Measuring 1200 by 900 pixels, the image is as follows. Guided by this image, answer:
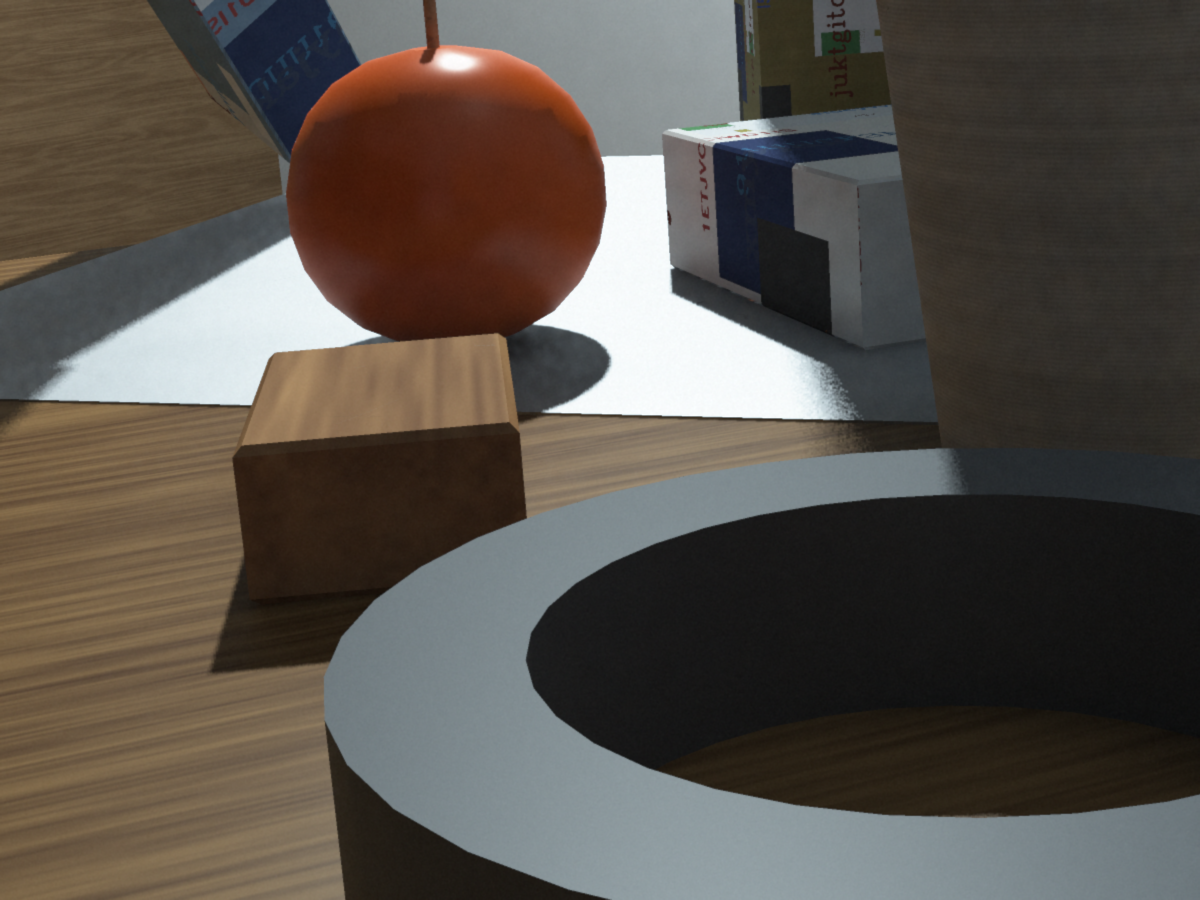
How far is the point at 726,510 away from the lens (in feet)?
0.706

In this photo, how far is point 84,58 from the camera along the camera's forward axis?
4202mm

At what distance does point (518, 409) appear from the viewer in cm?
35.8

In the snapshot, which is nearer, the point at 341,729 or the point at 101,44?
the point at 341,729

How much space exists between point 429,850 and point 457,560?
0.198 feet

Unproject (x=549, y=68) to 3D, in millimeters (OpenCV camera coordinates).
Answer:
(-101, -762, 4079)

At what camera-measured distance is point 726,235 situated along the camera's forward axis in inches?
17.26

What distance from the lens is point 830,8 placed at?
51.1 centimetres

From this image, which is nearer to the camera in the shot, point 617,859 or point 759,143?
point 617,859

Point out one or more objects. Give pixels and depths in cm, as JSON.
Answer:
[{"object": "block", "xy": [374, 463], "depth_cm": 26.4}]

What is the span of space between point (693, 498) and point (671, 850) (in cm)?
8.2

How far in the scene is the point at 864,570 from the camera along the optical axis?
0.218 meters

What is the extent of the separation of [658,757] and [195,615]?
8.2cm

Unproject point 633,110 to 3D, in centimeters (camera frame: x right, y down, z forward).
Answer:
(6.5, -66.1, 397.4)

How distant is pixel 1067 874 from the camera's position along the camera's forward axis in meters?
0.134

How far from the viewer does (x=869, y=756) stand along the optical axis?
21.1cm

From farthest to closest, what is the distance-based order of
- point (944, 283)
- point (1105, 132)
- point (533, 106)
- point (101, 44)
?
point (101, 44) → point (533, 106) → point (944, 283) → point (1105, 132)
